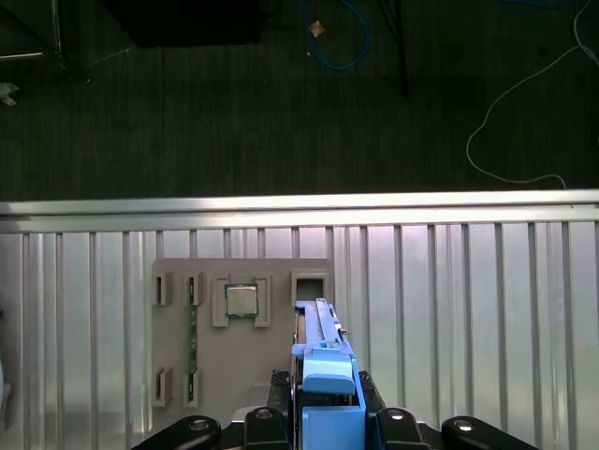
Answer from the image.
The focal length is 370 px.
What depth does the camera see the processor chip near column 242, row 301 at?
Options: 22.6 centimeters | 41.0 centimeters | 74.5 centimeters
41.0 centimeters
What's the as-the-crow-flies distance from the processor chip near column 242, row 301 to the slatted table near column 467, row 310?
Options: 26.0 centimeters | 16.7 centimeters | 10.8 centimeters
26.0 centimeters
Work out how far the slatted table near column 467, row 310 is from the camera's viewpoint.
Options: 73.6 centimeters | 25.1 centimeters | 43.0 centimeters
43.0 centimeters
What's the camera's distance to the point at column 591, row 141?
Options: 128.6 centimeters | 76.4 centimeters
128.6 centimeters
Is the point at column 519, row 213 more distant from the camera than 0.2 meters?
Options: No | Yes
Yes
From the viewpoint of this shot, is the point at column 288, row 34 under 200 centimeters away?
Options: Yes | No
Yes
